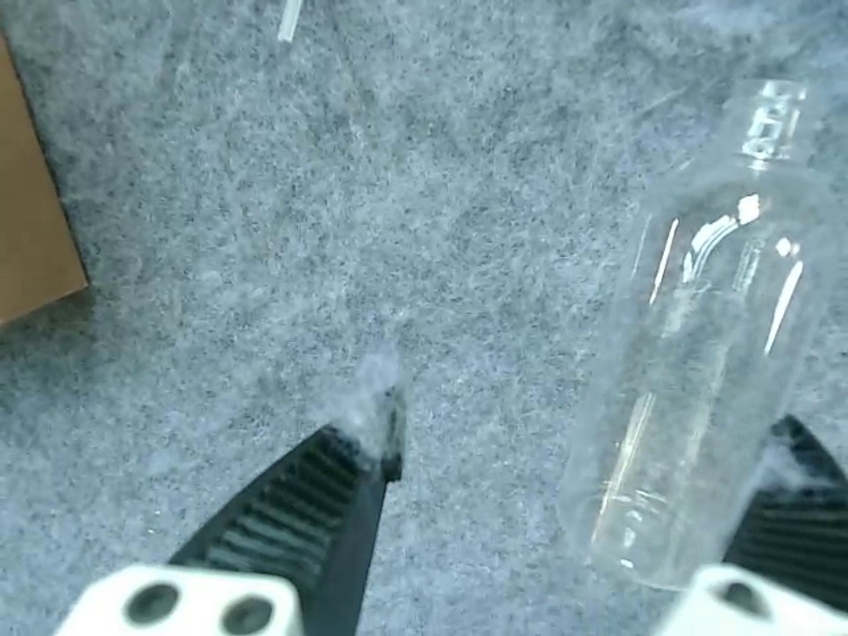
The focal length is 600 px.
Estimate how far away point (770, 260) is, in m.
0.149
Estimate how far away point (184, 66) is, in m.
0.152
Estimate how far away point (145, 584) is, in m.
0.074
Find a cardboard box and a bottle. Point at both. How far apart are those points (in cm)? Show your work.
Cardboard box: pixel (40, 259), depth ≈ 15.6 cm
Bottle: pixel (725, 278), depth ≈ 15.2 cm
Difference across the image ≈ 17.6 cm
Depth difference = 15.6 - 15.2 = 0.4 cm
Distance = √(difference across the image² + depth difference²) = √(17.6² + 0.4²) = 17.6 cm
